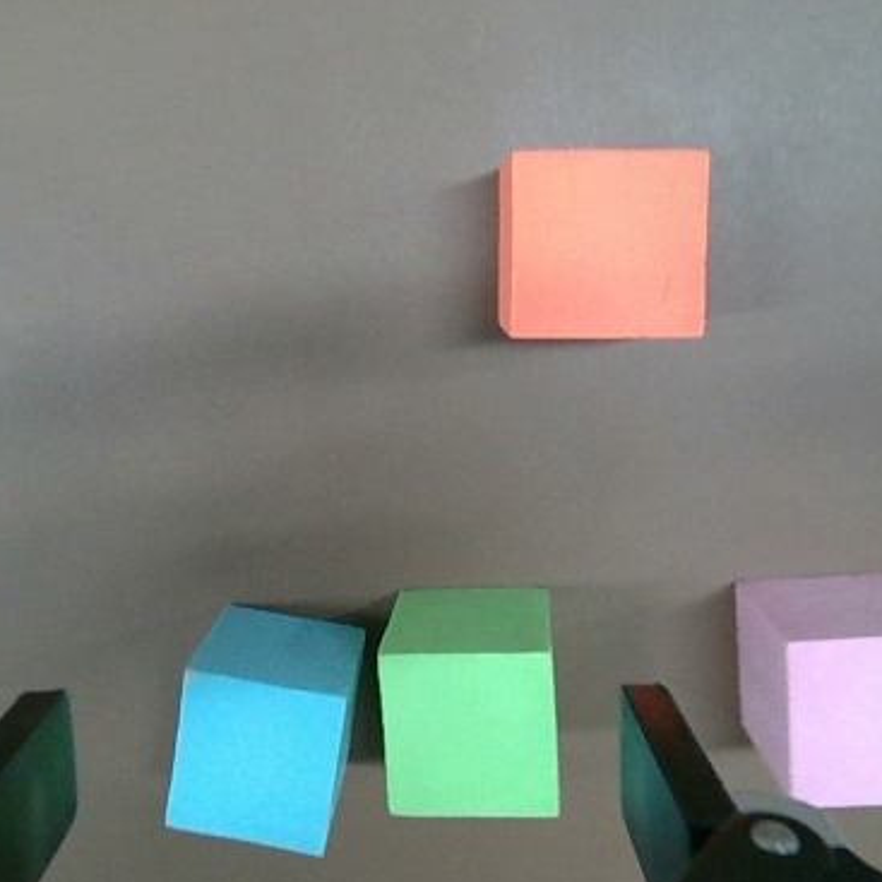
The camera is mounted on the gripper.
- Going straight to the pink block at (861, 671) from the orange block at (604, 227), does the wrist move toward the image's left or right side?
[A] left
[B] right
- [B]
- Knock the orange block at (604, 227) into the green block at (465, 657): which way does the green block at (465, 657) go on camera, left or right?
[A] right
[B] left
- [B]
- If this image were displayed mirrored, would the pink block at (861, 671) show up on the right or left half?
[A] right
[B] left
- [B]
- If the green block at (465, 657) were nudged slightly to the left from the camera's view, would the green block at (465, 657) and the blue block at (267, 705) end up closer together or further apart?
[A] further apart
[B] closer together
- [B]
